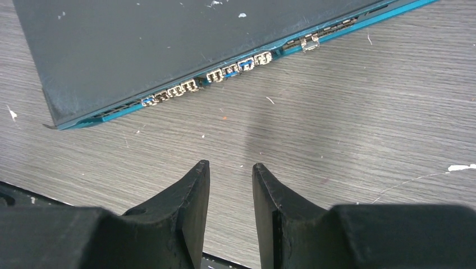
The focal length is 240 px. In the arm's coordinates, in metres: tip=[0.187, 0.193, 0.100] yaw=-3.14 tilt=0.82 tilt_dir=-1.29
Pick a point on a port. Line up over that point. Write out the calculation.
Port: at (263, 58)
Spot straight below the gripper: (257, 147)
Gap right in the image ≈ 0.010 m
Gap up in the image ≈ 0.076 m
Image right, in the arm's axes = (cos(yaw), sin(yaw)) = (cos(-3.14), sin(-3.14)) = (-1.000, -0.002)
Image up, in the arm's axes = (-sin(yaw), cos(yaw)) = (0.002, -1.000)
Move = gap right × image right + gap up × image up = 0.010 × (-1.000, -0.002) + 0.076 × (0.002, -1.000) = (-0.010, -0.076) m
Target = tip + move = (0.187, 0.193) + (-0.010, -0.076) = (0.177, 0.117) m
Length of the move = √((-0.010)² + (-0.076)²) = 0.077 m
Lined up before moving (within 0.02 m)? 0.077 ≥ 0.02, so no
